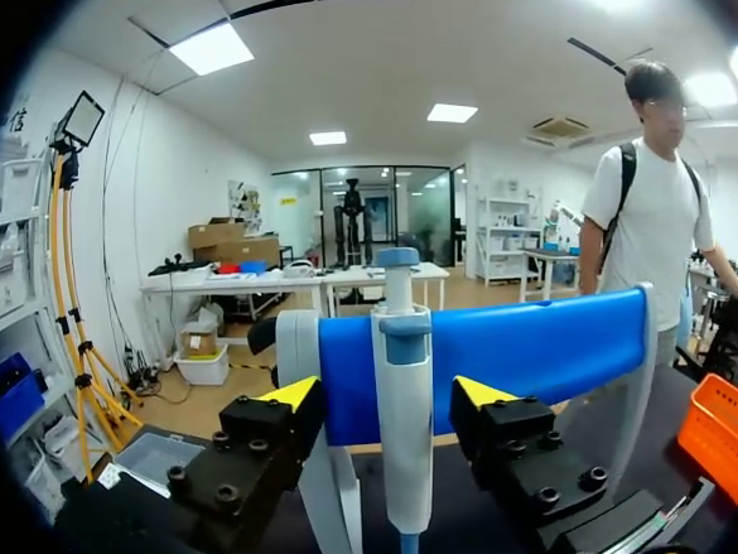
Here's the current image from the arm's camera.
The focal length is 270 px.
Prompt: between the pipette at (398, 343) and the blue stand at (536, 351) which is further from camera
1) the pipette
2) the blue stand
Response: 2

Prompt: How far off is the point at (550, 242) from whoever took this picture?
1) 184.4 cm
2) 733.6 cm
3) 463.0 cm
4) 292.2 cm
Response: 4

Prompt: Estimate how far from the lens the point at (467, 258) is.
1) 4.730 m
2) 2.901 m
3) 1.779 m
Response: 1

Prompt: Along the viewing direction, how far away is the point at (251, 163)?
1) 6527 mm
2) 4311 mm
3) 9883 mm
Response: 2

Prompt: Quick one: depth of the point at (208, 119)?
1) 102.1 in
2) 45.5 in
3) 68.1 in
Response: 1

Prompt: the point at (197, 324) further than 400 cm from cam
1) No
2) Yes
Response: 1

